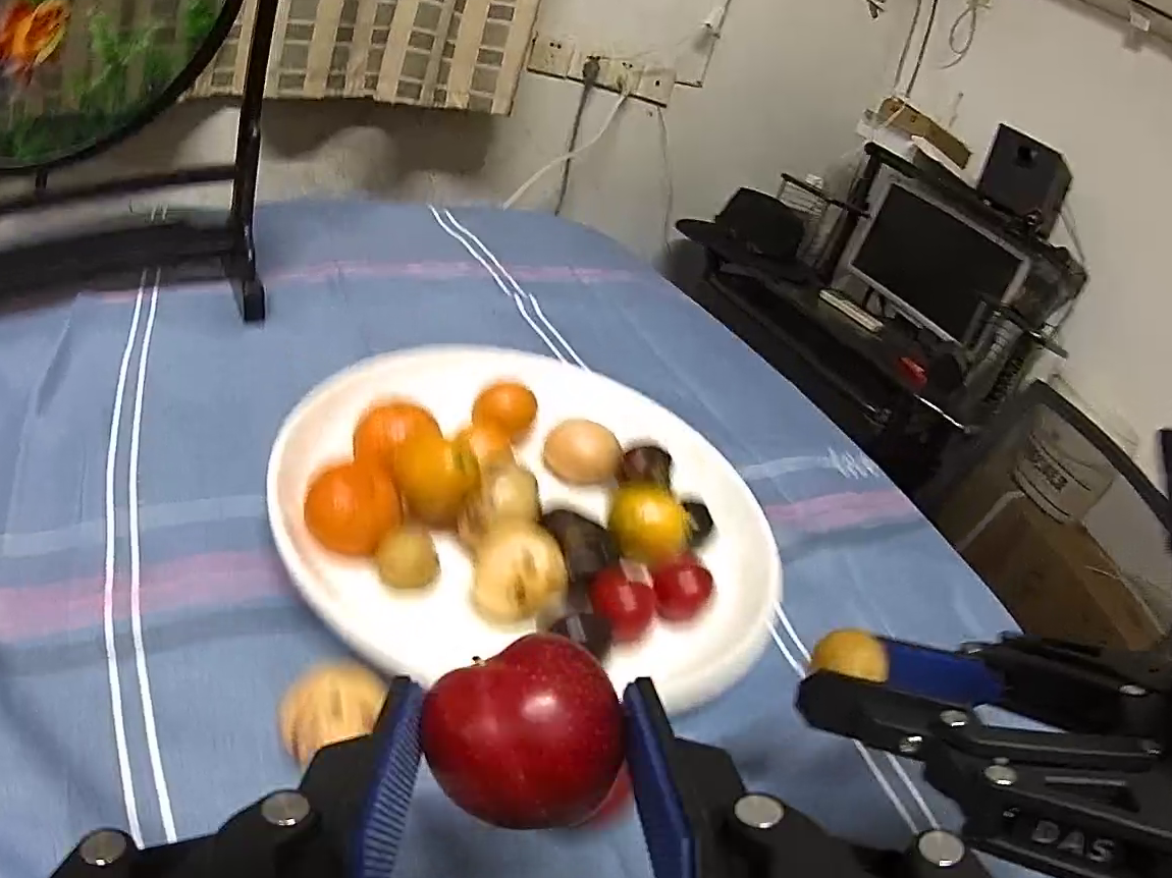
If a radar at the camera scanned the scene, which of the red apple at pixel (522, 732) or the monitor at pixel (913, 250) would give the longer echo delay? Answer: The monitor.
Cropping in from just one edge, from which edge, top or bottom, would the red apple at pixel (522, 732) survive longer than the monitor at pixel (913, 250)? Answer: Top.
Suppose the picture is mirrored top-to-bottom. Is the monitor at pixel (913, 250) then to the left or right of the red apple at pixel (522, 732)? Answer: Right.
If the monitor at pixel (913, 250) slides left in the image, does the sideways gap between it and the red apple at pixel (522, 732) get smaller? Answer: Yes.
